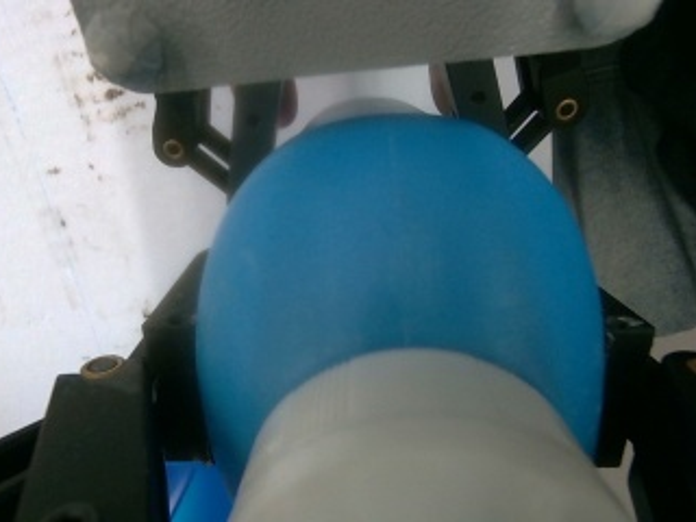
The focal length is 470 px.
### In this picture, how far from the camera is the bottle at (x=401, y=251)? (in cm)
6.3

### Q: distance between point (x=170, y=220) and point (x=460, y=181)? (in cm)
24.6

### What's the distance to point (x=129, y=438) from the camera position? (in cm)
5.7

